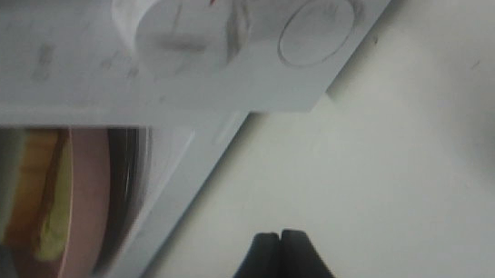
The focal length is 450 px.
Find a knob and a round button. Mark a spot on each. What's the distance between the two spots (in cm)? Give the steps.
Knob: pixel (179, 11), depth ≈ 12.1 cm
Round button: pixel (320, 29), depth ≈ 18.0 cm
Gap in the image plane ≈ 4.4 cm
Depth gap = 18.0 - 12.1 = 5.9 cm
Distance = sqrt(gap in the image plane^2 + depth gap^2) = sqrt(4.4^2 + 5.9^2) = 7.4 cm
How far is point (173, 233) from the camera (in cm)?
35.1
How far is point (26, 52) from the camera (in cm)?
12.8
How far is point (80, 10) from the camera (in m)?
0.125
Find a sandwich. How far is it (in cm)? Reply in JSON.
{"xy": [27, 187], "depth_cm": 34.9}
